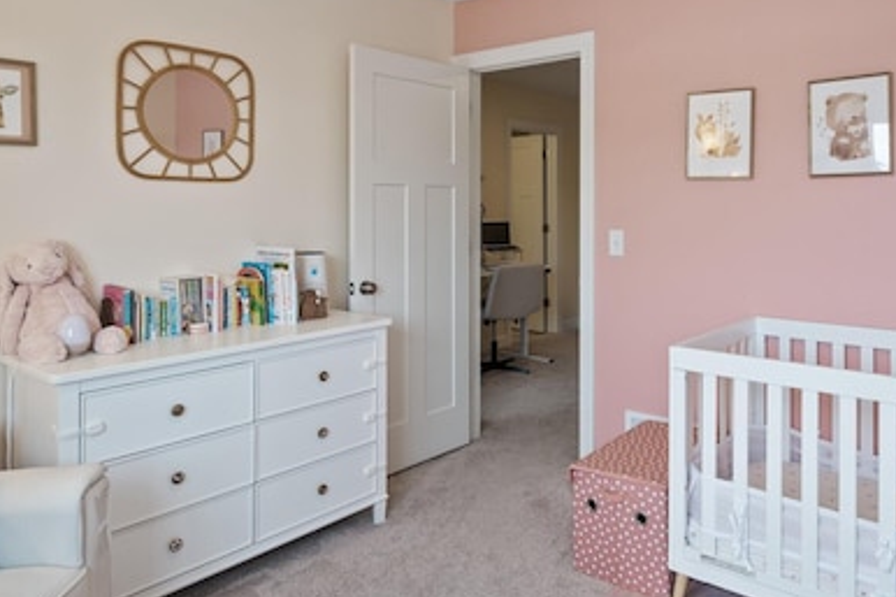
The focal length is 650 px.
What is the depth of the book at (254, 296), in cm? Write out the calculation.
Opposite edges: (250, 263), (257, 324)
Real span ≈ 23.8 cm
Span in the image = √((257 - 250)² + (324 - 263)²) = 61 px
Distance = focal length · real span / span in the image = 650 · 23.8 / 61 = 253.6 cm
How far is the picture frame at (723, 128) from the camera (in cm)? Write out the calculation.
Opposite edges: (720, 90), (720, 179)
Real span ≈ 37.2 cm
Span in the image = 179 - 90 = 89 px
Distance = focal length · real span / span in the image = 650 · 37.2 / 89 = 271.7 cm
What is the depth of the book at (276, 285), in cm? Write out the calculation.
Opposite edges: (269, 246), (274, 324)
Real span ≈ 30.7 cm
Span in the image = √((274 - 269)² + (324 - 246)²) = 78 px
Distance = focal length · real span / span in the image = 650 · 30.7 / 78 = 255.8 cm
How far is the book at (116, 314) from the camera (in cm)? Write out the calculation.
Opposite edges: (127, 287), (129, 344)
Real span ≈ 19.1 cm
Span in the image = √((129 - 127)² + (344 - 287)²) = 57 px
Distance = focal length · real span / span in the image = 650 · 19.1 / 57 = 217.8 cm
